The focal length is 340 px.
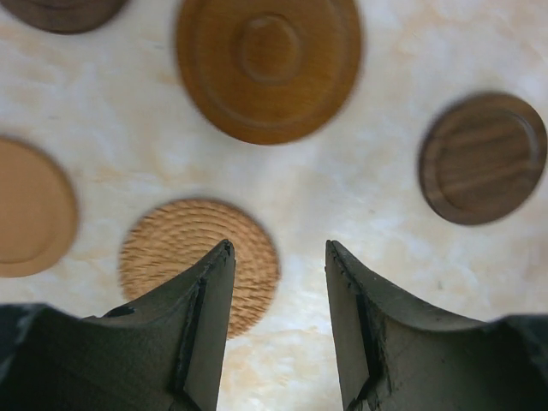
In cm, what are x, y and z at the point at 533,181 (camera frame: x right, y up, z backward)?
(17.5, 1.7, -22.7)

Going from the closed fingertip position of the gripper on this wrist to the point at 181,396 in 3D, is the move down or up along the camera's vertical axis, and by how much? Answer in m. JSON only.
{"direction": "down", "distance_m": 0.023}

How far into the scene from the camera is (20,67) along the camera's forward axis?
19.2 centimetres

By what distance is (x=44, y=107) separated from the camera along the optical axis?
0.198 metres

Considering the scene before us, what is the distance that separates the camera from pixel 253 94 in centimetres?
19.8

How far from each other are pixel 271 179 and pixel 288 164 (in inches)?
0.58

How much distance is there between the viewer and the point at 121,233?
0.726 ft

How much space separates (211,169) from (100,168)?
7.0 cm

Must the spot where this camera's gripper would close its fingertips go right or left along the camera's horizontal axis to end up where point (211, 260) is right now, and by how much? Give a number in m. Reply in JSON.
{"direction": "left", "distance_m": 0.025}

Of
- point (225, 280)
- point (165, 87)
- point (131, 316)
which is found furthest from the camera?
point (165, 87)

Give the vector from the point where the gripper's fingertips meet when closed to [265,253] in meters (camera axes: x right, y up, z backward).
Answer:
(-0.010, -0.013, -0.079)

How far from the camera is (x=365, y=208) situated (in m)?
0.230

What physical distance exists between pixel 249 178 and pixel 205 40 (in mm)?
85

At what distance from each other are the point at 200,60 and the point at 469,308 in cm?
26.1

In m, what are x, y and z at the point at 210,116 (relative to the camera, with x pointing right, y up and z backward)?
(-0.040, 0.053, -0.198)

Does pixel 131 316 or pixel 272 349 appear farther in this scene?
pixel 272 349

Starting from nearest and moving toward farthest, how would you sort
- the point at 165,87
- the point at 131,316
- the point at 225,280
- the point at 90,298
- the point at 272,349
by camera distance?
the point at 131,316
the point at 225,280
the point at 165,87
the point at 90,298
the point at 272,349

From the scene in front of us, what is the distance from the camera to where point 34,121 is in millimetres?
200

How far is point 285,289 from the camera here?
24.1 centimetres

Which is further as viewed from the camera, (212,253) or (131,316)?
(212,253)

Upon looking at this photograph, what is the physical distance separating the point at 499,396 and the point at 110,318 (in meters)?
0.066

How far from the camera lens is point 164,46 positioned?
0.195m

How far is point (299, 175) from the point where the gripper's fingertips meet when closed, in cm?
8.2

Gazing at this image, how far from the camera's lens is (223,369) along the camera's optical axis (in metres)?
0.254

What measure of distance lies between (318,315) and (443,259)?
10.1 centimetres

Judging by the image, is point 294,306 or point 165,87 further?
point 294,306

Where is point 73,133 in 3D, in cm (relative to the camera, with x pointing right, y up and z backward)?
(-12.6, 4.5, -20.3)
